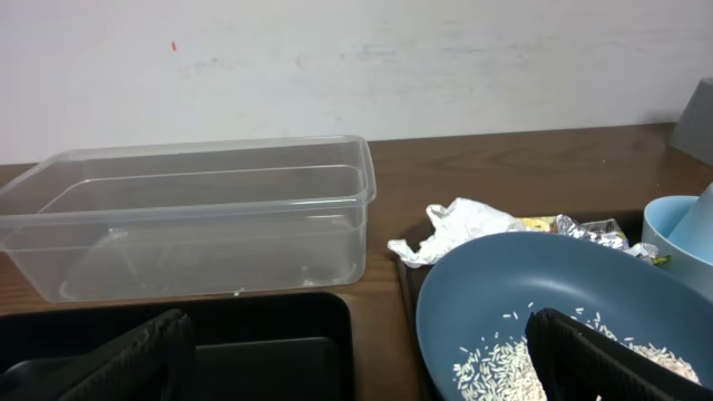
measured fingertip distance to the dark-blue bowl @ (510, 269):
253 mm.
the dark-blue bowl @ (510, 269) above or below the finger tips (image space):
Above.
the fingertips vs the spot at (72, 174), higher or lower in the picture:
Lower.
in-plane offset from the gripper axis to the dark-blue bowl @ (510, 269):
130 mm to the right; 117 mm down.
